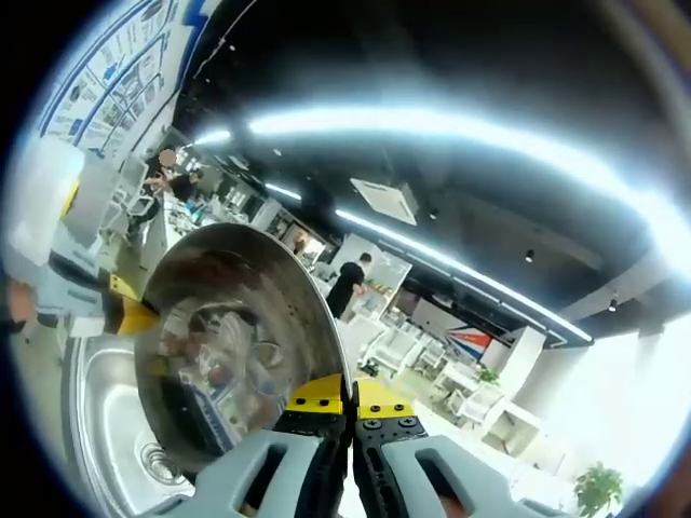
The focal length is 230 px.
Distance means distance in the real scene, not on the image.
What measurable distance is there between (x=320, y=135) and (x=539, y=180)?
2.94m

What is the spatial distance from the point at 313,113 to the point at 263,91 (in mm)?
940

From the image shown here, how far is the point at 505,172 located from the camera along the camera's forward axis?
1.81 m

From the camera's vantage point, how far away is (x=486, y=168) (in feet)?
6.42

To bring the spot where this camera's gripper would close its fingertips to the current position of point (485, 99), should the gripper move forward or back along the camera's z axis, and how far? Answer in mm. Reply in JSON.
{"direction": "forward", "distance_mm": 1135}

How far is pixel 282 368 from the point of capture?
0.14 metres

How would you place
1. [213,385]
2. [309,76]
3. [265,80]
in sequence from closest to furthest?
[213,385], [309,76], [265,80]

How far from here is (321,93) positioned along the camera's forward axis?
7.014ft

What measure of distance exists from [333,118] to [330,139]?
1.618ft

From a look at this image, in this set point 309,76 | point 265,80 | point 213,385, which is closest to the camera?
point 213,385

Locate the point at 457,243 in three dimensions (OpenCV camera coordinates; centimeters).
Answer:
(168.4, -39.7, 354.5)

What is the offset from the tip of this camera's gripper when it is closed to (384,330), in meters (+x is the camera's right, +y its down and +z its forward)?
(0.299, 0.632, 2.269)

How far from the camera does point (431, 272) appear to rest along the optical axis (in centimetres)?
484.4

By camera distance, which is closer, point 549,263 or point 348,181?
point 549,263

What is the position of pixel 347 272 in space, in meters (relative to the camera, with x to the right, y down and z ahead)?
(-0.143, 0.085, 3.660)

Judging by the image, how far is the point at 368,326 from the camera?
2.34m

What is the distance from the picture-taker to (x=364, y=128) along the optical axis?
2.44 m

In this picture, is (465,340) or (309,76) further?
(465,340)

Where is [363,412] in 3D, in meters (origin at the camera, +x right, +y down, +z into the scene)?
(0.003, 0.054, 0.072)

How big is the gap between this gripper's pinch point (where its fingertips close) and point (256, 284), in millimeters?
88

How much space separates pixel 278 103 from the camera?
2584 mm

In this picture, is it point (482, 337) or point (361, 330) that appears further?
point (482, 337)

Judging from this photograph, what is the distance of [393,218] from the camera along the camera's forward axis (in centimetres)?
419.4

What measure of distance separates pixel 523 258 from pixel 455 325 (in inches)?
109.27

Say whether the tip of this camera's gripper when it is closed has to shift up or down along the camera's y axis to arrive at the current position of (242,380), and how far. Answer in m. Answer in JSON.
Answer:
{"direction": "down", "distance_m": 0.027}

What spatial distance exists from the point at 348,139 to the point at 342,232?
100.54 inches

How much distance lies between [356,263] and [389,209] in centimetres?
105.3
